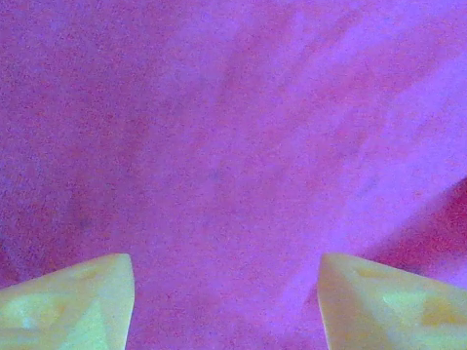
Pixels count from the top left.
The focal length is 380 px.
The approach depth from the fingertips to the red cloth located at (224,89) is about five centimetres.
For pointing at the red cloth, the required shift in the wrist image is up.
